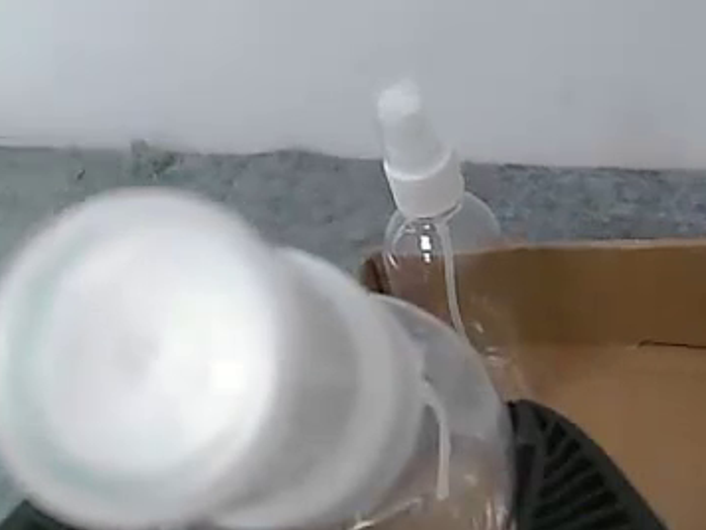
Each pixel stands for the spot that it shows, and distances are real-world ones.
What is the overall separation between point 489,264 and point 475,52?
17.7 centimetres

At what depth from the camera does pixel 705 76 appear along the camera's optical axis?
0.44m

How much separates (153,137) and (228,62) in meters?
0.11

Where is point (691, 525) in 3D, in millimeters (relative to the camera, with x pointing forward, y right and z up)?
(323, 121, -93)

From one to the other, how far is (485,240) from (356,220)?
181 millimetres

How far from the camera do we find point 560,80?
47.4 cm

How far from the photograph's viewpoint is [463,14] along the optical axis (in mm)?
468

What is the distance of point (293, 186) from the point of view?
551mm

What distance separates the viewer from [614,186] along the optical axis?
1.592 feet

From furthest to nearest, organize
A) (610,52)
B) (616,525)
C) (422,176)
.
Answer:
(610,52) → (422,176) → (616,525)

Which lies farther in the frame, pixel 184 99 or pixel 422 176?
pixel 184 99

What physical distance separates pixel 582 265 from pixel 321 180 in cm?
22.3

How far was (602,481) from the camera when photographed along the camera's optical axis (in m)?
0.10

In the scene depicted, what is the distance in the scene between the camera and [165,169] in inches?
23.84

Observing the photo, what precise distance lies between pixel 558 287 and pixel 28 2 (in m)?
0.40

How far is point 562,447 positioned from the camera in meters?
0.11

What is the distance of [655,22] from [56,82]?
40.8cm

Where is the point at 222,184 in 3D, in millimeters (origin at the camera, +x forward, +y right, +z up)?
(573, -84, 52)

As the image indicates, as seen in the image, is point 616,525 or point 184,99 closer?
point 616,525

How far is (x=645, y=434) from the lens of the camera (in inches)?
14.03

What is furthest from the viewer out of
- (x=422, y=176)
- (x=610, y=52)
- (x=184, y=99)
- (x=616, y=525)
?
(x=184, y=99)

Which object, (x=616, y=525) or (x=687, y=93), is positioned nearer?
(x=616, y=525)

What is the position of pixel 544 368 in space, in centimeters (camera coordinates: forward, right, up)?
(39.3, 8.4, -4.6)
